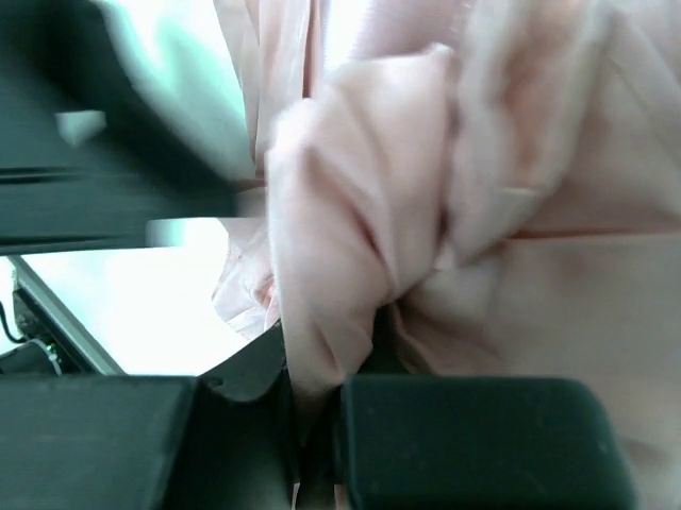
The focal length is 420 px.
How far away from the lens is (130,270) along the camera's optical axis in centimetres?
36.4

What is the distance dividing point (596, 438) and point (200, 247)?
0.291m

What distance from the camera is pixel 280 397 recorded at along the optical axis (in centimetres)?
6.9

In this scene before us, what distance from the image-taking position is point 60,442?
32 millimetres

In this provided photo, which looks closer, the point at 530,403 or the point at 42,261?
the point at 530,403

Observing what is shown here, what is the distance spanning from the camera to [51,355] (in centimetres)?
51.1

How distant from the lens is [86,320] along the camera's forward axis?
453mm

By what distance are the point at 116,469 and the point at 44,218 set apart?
146 mm

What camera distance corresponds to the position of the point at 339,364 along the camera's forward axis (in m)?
0.086

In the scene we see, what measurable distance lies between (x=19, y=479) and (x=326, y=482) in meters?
0.071

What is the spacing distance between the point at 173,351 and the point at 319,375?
32.2 centimetres

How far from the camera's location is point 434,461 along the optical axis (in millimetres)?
31

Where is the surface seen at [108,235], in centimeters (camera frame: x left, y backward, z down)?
(8.2, -14.5, -0.9)

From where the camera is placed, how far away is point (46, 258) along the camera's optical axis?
1.502 ft

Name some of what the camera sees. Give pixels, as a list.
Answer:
- dusty-pink skirt (351,266)

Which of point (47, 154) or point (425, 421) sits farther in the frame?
point (47, 154)

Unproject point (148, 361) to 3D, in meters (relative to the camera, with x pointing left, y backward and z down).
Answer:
(0.187, -0.402, 0.098)

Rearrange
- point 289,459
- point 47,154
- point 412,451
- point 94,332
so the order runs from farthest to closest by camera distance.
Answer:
point 94,332
point 47,154
point 289,459
point 412,451
